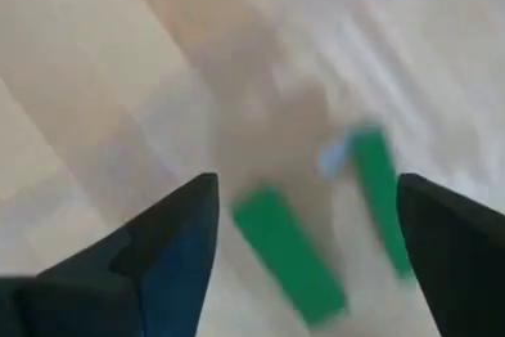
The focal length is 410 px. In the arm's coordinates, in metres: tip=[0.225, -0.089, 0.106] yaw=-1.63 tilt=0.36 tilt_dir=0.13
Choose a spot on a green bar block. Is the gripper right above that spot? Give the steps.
Green bar block: pixel (266, 221)
Going straight down, the gripper lands at: (294, 163)
Gap right in the image ≈ -0.014 m
Gap up in the image ≈ -0.031 m
Image right, in the arm's axes = (cos(yaw), sin(yaw)) = (cos(-1.63), sin(-1.63)) = (-0.059, -0.998)
Image up, in the arm's axes = (-sin(yaw), cos(yaw)) = (0.998, -0.059)
Move = gap right · image right + gap up · image up = -0.014 · (-0.059, -0.998) + (-0.031) · (0.998, -0.059) = (-0.030, 0.016) m
New position = tip + move = (0.225, -0.089) + (-0.030, 0.016) = (0.195, -0.073) m
Distance to move = √((-0.030)² + 0.016²) = 0.034 m
Lined up (within 0.02 m)? 0.034 ≥ 0.02, so no
